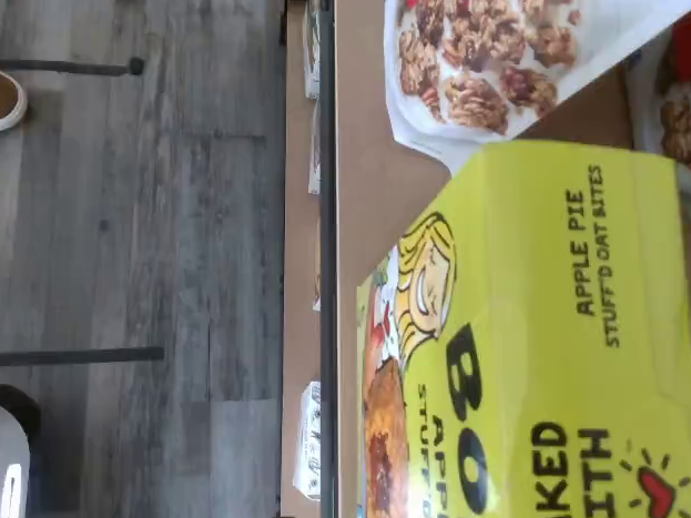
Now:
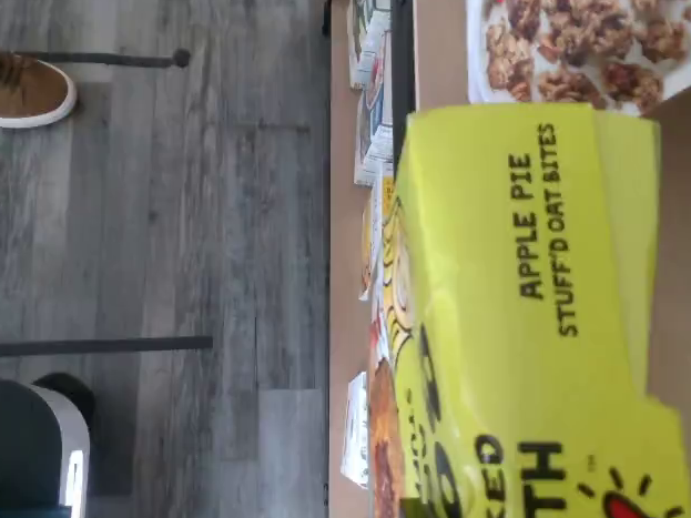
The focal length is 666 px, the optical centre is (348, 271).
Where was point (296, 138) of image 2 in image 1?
[252, 147]
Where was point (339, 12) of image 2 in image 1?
[295, 23]
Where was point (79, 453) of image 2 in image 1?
[17, 466]
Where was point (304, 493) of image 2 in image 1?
[257, 506]
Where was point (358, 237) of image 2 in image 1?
[313, 247]
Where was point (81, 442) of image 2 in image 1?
[20, 455]
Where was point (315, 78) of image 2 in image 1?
[271, 88]
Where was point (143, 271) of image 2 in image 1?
[93, 281]
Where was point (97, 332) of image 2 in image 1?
[44, 343]
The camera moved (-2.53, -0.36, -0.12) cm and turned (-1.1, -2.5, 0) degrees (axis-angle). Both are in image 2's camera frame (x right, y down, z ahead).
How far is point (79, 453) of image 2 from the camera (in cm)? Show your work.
Match in image 1: (17, 466)
Lens distortion: small
Without the rotation = (17, 466) rotated by (1.1, 2.5, 0) degrees = (54, 448)
Disparity in x = 54 - 79 = -25 px
Pixels from centre = 54 - 348 = -294 px
Depth = (focal length × move right - pixels from centre × move ahead) / disparity = (666 × (-2.53) - (-294) × (-0.12)) / (-25) = (-1684.98 - 35.28) / (-25) = -1720.26 / (-25) = 68.8 cm
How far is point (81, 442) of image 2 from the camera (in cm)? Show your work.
Match in image 1: (20, 455)
Lens distortion: small
Without the rotation = (20, 455) rotated by (1.1, 2.5, 0) degrees = (57, 438)
Disparity in x = 57 - 81 = -24 px
Pixels from centre = 57 - 348 = -291 px
Depth = (focal length × move right - pixels from centre × move ahead) / disparity = (666 × (-2.53) - (-291) × (-0.12)) / (-24) = (-1684.98 - 34.92) / (-24) = -1719.9 / (-24) = 71.7 cm
